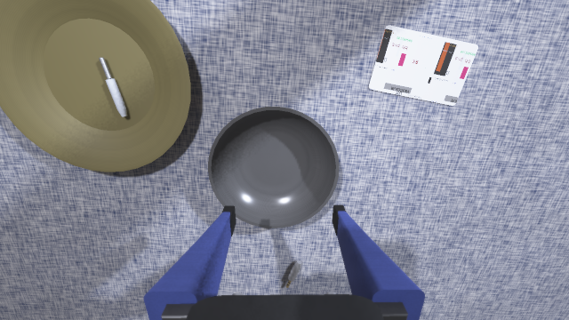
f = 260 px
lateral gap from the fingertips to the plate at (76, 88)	184 mm left
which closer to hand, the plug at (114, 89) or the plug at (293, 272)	The plug at (293, 272)
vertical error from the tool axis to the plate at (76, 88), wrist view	77 mm up
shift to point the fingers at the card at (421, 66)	124 mm right, then 95 mm up
